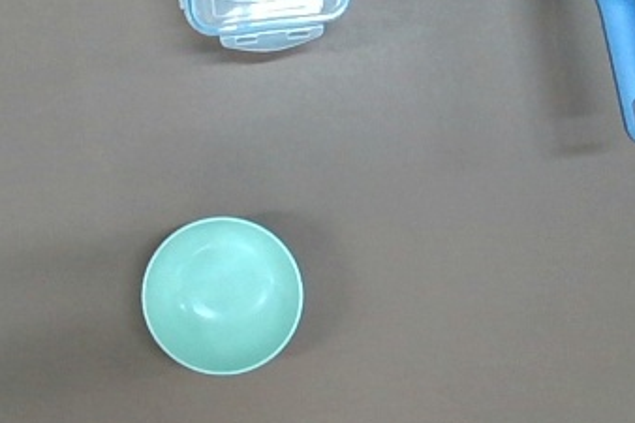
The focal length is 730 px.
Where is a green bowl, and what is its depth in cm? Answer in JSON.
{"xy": [222, 290], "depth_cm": 64.7}
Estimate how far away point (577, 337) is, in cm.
65.9
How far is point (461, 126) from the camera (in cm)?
64.4
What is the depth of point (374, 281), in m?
0.65
